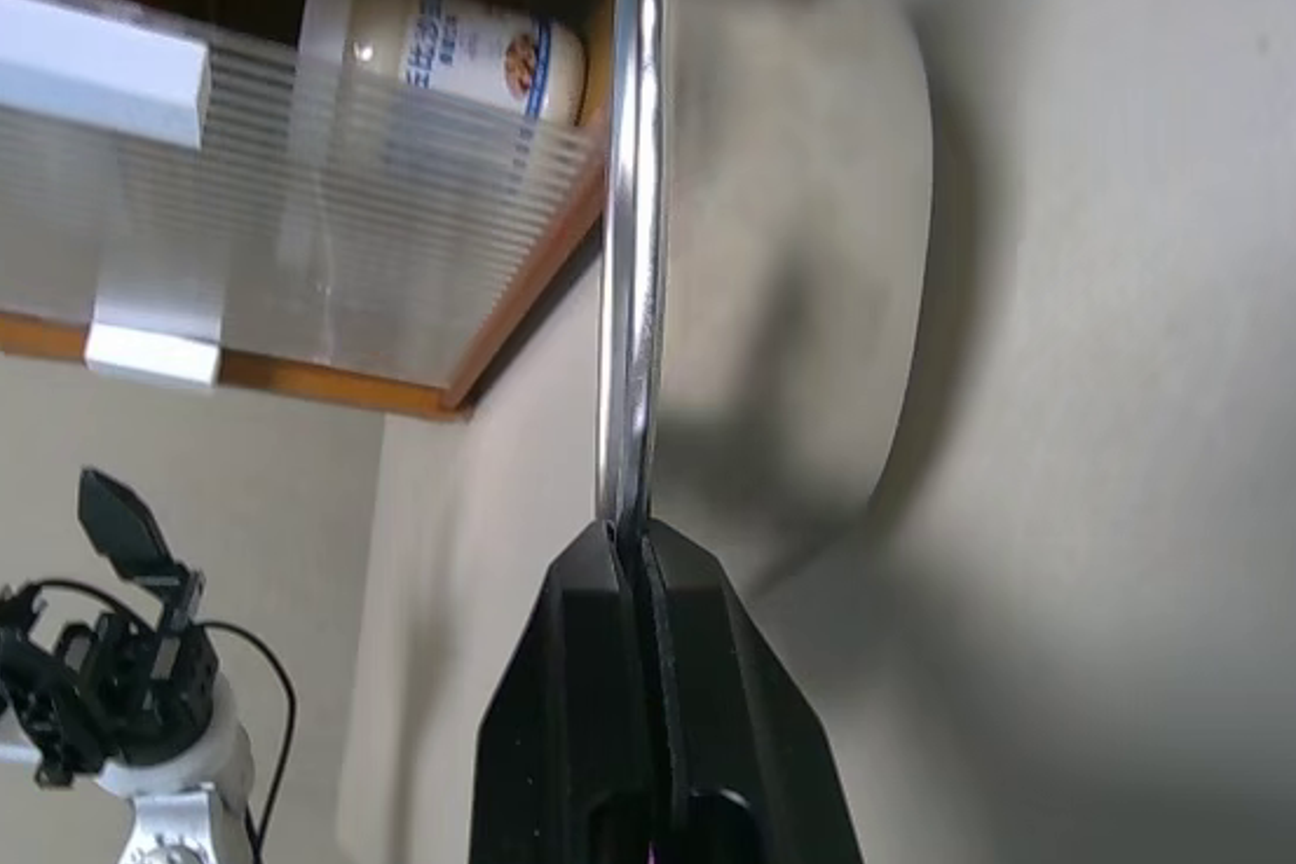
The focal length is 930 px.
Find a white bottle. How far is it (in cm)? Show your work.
Pixel: (418, 33)
Edge pixels: (308, 0), (581, 83)
Size in the image = √((581 − 308)² + (83 − 0)²) = 285 px
True size ≈ 8.7 cm
Distance = focal length × true size ÷ size in the image = 930 × 8.7 ÷ 285 = 28.4 cm
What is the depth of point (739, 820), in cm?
6.7
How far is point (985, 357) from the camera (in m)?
0.16
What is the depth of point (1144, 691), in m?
0.13
